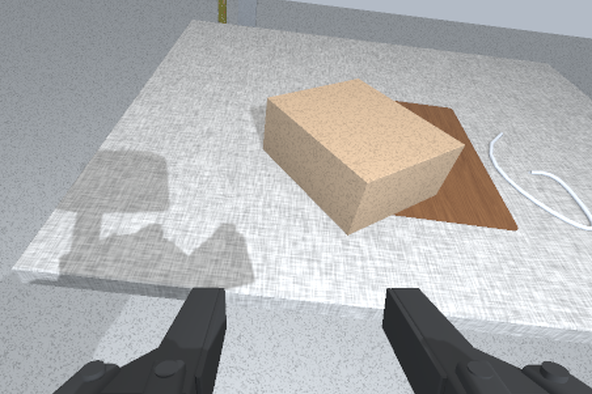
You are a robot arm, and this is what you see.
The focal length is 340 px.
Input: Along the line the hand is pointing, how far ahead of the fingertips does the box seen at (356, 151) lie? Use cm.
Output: That'd be 32 cm.
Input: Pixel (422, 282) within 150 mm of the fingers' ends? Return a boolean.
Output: false
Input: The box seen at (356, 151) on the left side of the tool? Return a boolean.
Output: false
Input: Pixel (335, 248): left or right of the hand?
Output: Going by the photo, right.
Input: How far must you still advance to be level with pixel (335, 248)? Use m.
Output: 0.29 m.
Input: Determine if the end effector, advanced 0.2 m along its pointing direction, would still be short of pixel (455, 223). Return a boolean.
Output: true
